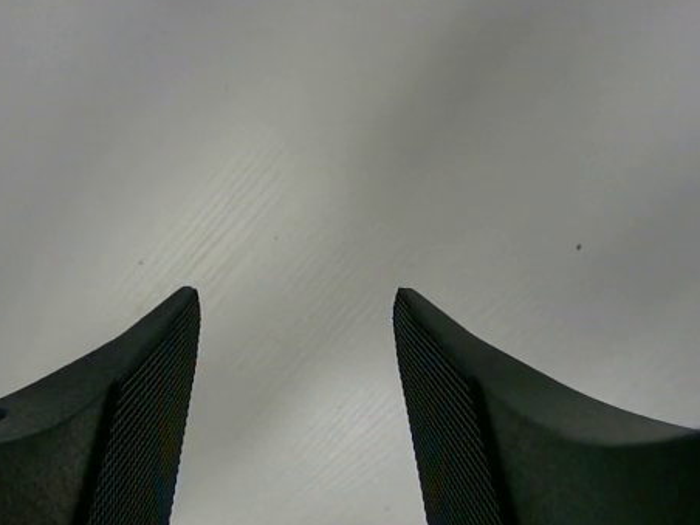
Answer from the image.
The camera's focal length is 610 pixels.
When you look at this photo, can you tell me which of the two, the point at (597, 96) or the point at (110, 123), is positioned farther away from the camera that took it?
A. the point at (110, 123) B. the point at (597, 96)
A
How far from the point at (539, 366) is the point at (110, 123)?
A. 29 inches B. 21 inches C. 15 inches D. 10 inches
D
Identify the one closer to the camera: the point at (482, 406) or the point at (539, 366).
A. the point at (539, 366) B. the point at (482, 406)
B
